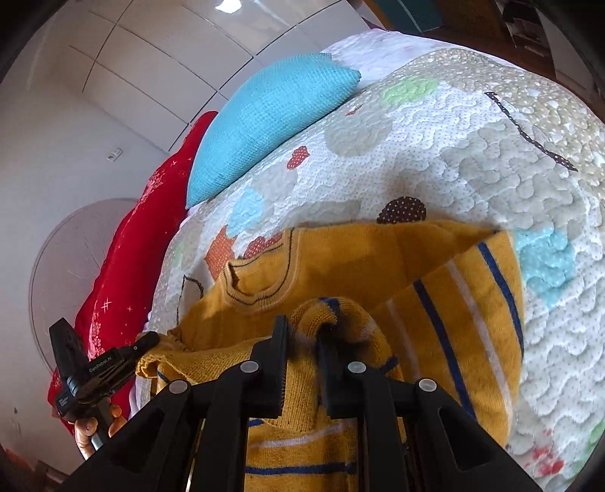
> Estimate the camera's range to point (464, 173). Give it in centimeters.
14.0
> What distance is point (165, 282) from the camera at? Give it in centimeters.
51.4
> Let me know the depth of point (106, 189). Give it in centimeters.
126.1
